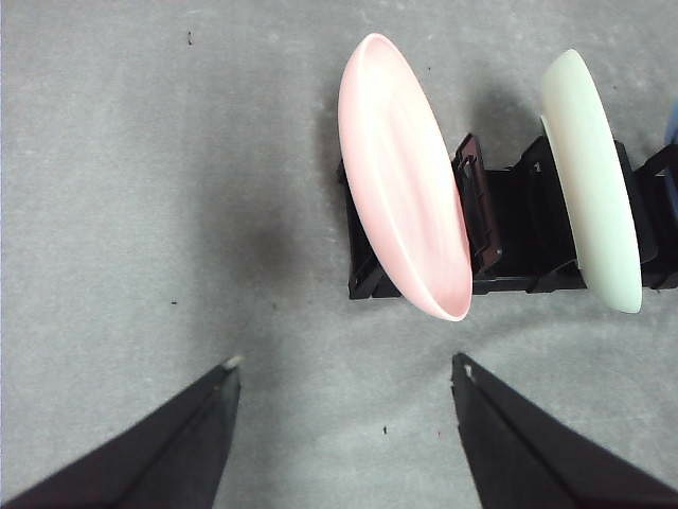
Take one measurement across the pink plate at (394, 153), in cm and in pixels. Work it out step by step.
Physical size ≈ 17.1 cm
Edge pixels: (364, 38), (436, 316)
Apparent size = sqrt((436 - 364)^2 + (316 - 38)^2) = 287 px
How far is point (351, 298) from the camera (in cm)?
39.0
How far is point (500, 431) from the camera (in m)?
0.090
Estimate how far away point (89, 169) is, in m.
0.384
